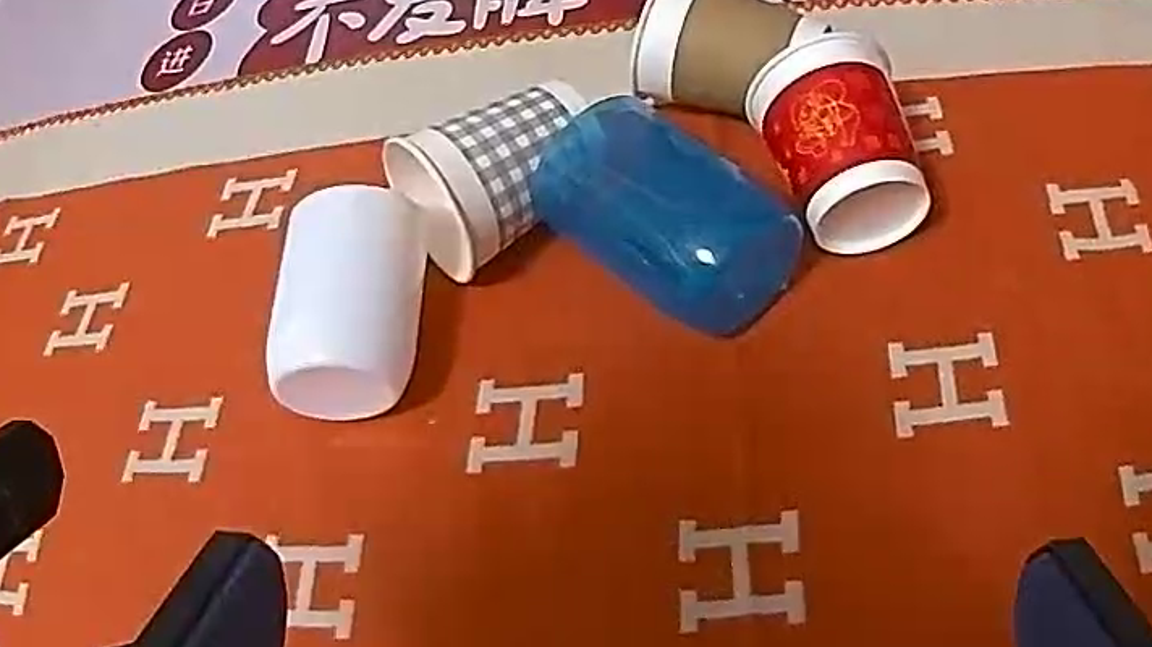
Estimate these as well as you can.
If the box drawn around the blue cup located at (652,204) is expanded until it covers the red cup located at (832,123) too, which vertical edge of the box stays where it was, the left or right one?
Answer:
left
If this photo were rotated 90 degrees clockwise, would the plain white cup located at (347,306) be below or above the blue cup located at (652,204)?
Answer:
above
